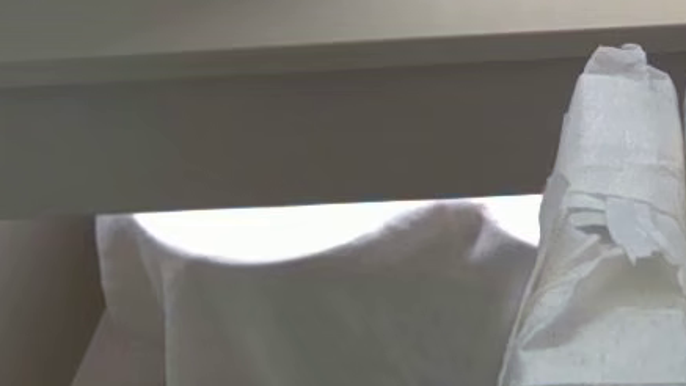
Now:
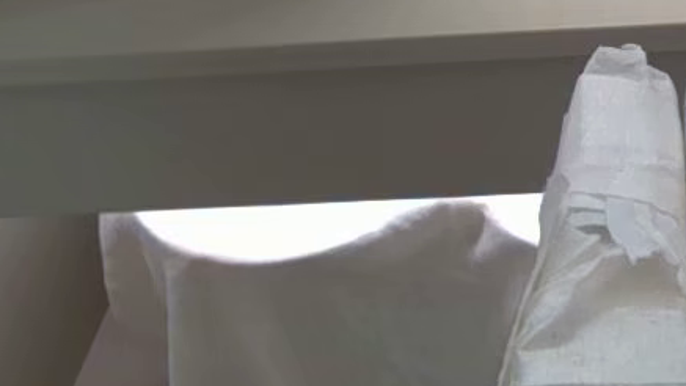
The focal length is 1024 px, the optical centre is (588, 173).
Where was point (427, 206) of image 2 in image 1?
[425, 207]
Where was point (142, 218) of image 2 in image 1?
[139, 220]
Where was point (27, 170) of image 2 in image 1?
[23, 171]
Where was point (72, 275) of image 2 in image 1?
[70, 276]
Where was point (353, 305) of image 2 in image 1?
[352, 306]
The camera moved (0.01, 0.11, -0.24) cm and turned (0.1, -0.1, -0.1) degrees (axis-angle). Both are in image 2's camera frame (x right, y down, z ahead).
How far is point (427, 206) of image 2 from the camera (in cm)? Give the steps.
Match in image 1: (425, 207)
Lens distortion: small
With the camera's turn undone = (425, 207) rotated by (-0.1, 0.1, 0.1) degrees = (427, 208)
Parallax in y = 208 − 206 = 2 px, too small to triangulate
Estimated depth ≈ 70.5 cm
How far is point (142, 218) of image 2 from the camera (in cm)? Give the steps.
Match in image 1: (139, 220)
Lens distortion: small
With the camera's turn undone = (139, 220) rotated by (-0.1, 0.1, 0.1) degrees = (141, 221)
Parallax in y = 221 − 218 = 3 px, too small to triangulate
Estimated depth ≈ 71.8 cm
